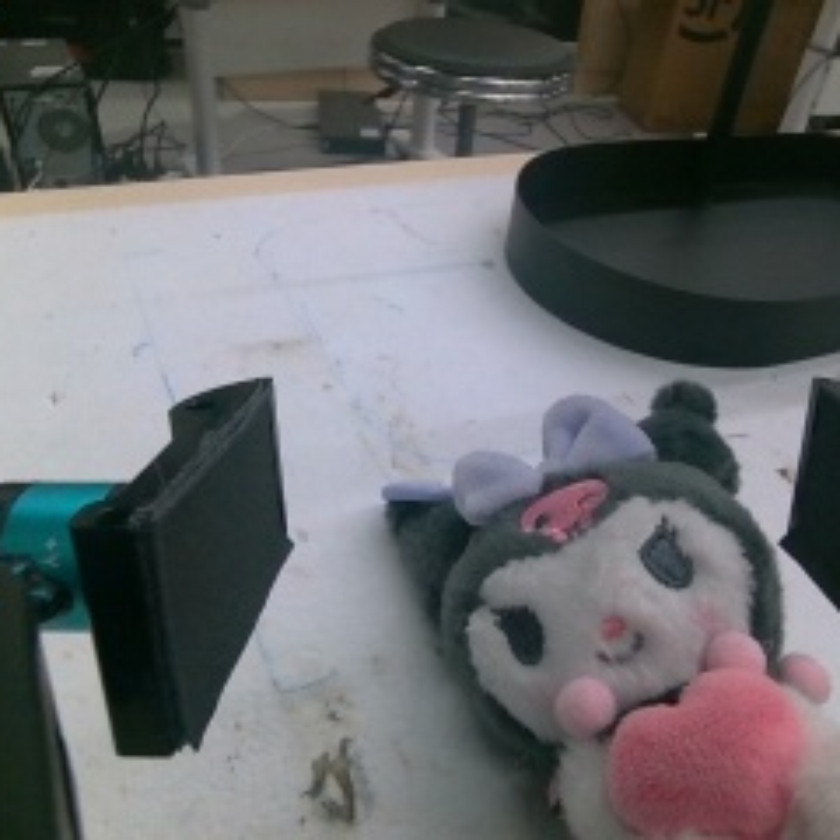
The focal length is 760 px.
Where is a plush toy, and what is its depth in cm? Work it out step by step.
Pixel: (593, 568)
Opposite edges: (511, 751), (778, 598)
Apparent span = sqrt((778 - 511)^2 + (751 - 598)^2) = 308 px
Real span ≈ 5.9 cm
Distance = focal length * real span / apparent span = 760 * 5.9 / 308 = 14.6 cm
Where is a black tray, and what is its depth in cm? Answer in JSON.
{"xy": [736, 253], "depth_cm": 37.2}
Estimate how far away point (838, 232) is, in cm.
40.8
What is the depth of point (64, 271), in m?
0.293
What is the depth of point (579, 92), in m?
2.711
